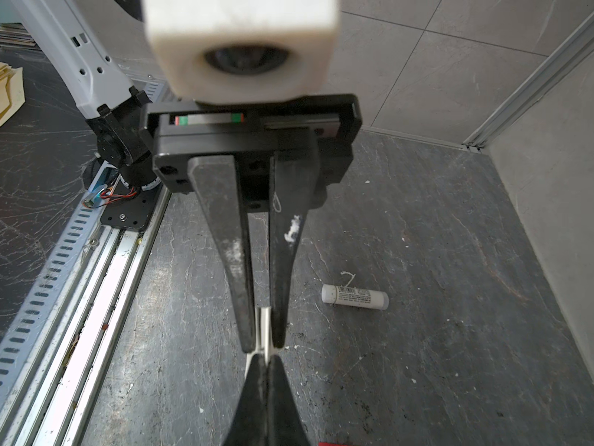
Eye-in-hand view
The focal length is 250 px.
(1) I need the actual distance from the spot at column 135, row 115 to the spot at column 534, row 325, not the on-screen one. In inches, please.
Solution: I'd say 27.3 in.
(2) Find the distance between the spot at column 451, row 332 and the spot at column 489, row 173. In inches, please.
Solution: The distance is about 15.9 in.
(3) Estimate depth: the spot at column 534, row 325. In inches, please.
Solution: Roughly 18.3 in.
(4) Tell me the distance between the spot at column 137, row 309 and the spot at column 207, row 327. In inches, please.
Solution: Looks like 4.0 in.
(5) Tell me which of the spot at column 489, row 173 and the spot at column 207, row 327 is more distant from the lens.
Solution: It would be the spot at column 489, row 173.
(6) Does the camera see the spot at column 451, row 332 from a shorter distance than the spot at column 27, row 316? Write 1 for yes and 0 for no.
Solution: 0
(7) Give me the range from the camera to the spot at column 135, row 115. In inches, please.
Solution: Roughly 12.3 in.
